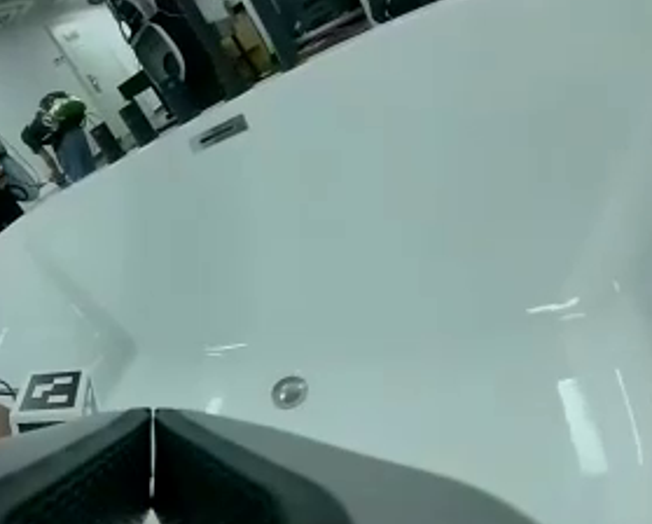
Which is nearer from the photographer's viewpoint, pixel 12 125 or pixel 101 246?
pixel 101 246

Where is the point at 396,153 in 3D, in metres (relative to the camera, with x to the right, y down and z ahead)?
(0.105, -0.151, 0.526)

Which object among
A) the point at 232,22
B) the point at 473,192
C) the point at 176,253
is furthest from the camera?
the point at 232,22

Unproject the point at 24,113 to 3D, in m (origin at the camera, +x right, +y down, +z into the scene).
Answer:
(-3.077, -1.640, 2.632)

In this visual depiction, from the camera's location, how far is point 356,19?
2.654 metres

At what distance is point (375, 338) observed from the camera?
67.4 cm

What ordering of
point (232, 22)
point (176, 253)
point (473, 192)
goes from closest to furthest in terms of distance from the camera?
point (473, 192) < point (176, 253) < point (232, 22)

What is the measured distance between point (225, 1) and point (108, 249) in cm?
327.2

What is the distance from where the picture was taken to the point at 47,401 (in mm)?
204

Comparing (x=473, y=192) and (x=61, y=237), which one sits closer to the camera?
(x=473, y=192)

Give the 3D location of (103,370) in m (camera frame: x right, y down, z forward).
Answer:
(-0.550, 0.304, 0.785)

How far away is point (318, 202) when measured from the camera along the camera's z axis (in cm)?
57.7

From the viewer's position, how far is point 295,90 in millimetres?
503

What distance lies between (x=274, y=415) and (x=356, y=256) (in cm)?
32.5

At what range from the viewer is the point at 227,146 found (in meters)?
0.554

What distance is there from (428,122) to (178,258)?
50.5 cm

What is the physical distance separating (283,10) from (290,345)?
9.656ft

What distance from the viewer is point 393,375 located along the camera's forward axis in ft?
2.108

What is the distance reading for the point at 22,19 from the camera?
2588 mm

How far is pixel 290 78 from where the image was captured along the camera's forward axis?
0.497 metres

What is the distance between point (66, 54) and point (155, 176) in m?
4.567

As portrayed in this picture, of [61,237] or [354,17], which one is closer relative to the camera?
[61,237]

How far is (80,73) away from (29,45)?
2.552 feet
